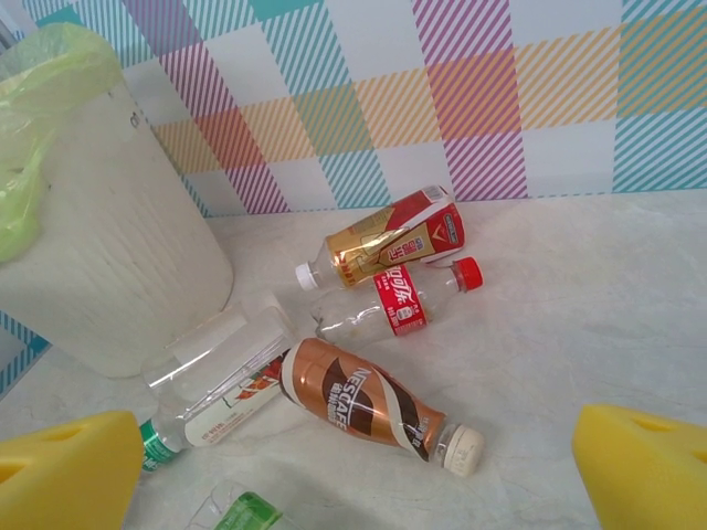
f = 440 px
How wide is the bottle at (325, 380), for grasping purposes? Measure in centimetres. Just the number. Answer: 4.7
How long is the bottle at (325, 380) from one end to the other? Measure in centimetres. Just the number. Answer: 16.4
